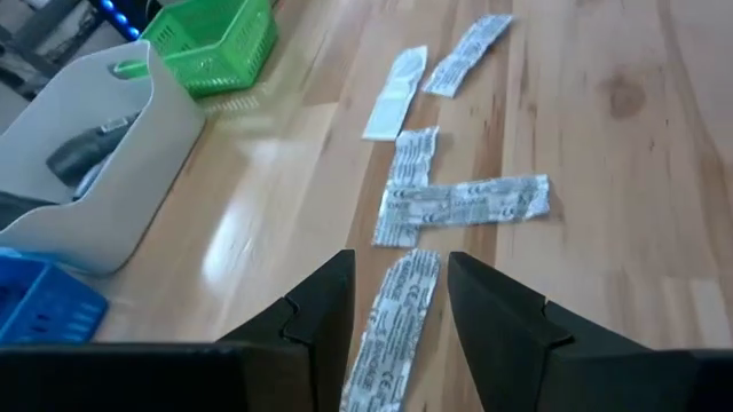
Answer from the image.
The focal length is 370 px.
How far in front of the end effector tip, along its axis, is the white bin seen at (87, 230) in cm? Leave out the unit.
15
Where's the white bin relative to the claw, left or right?
left
